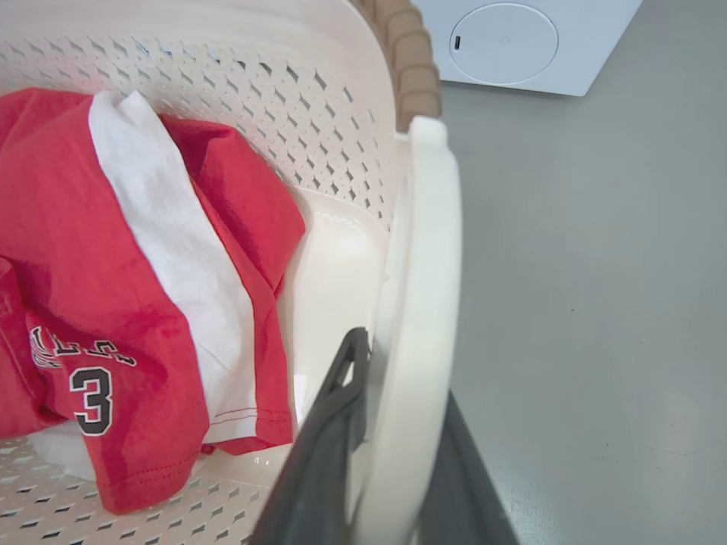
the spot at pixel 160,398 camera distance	154 millimetres
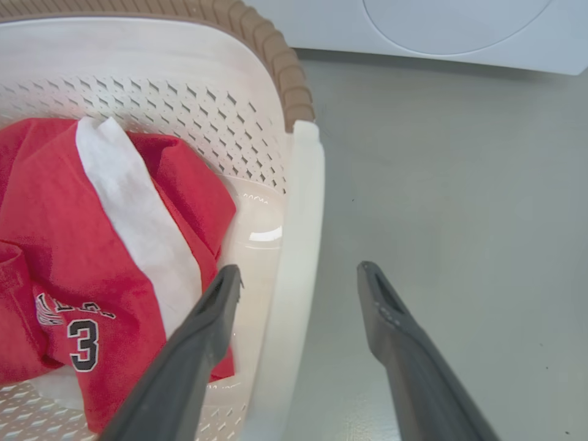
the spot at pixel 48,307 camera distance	165 millimetres
